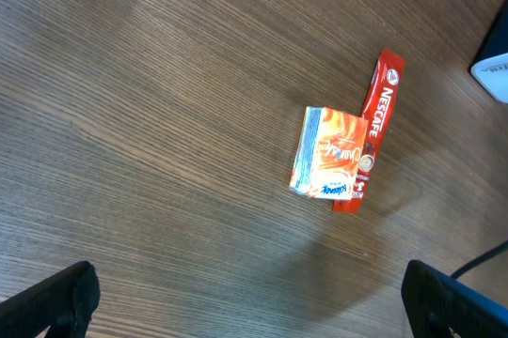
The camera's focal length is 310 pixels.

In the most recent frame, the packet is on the right.
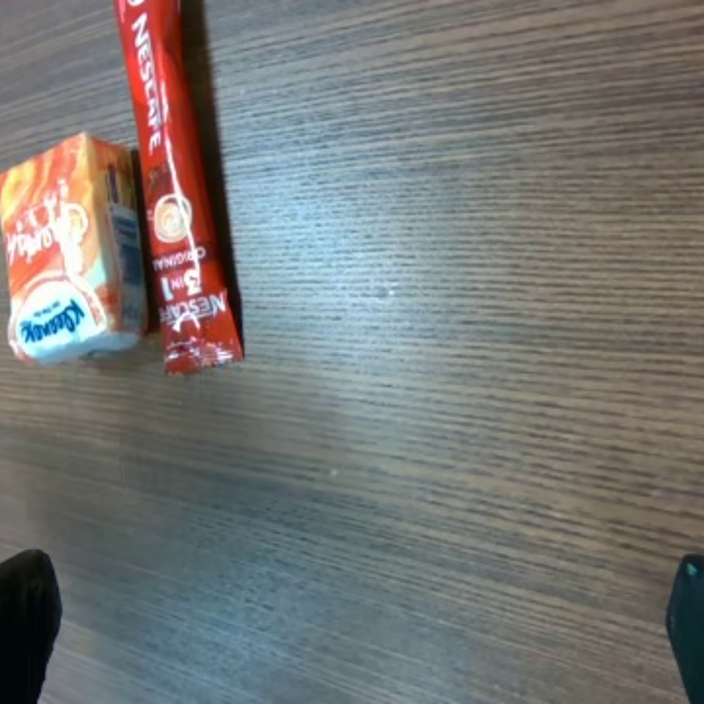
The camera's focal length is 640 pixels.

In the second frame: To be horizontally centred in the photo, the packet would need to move right.
